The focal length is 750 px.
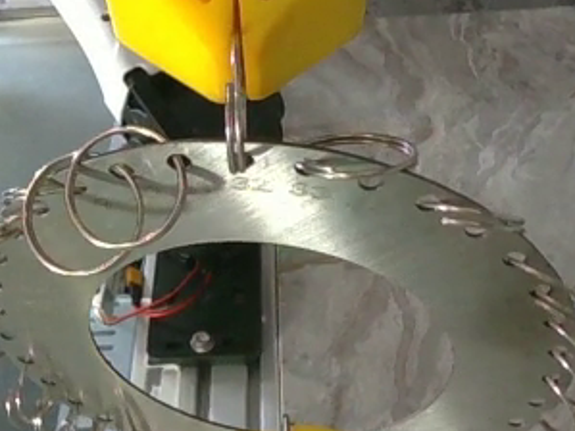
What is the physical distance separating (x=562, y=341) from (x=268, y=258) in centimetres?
37.2

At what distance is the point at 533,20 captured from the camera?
67.8 centimetres

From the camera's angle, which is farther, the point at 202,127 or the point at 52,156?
the point at 52,156

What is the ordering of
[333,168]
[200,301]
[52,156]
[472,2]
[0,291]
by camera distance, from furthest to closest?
[472,2] → [52,156] → [200,301] → [0,291] → [333,168]

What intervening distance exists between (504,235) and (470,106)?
1.618ft

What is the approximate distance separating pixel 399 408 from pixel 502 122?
10.34 inches

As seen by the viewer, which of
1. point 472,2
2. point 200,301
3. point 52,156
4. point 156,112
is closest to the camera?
point 156,112

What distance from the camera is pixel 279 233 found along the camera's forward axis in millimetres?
135

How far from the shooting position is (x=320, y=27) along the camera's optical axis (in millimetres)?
131

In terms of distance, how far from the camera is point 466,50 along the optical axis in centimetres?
65.2

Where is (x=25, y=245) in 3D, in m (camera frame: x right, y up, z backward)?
(-0.050, -0.006, -0.142)

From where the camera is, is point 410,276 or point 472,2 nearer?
point 410,276

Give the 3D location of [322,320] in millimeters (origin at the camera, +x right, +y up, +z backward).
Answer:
(22, -65, -475)

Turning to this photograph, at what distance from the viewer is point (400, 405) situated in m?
0.433

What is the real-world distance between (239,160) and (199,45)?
20 millimetres

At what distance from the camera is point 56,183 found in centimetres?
13.1

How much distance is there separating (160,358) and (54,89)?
0.999 feet

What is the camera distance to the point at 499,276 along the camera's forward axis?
135mm

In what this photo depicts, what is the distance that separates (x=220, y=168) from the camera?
12.7 centimetres

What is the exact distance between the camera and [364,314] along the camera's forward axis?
0.476 meters

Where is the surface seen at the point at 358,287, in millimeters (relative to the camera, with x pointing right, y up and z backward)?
(46, -46, -490)

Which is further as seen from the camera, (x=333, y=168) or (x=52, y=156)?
(x=52, y=156)
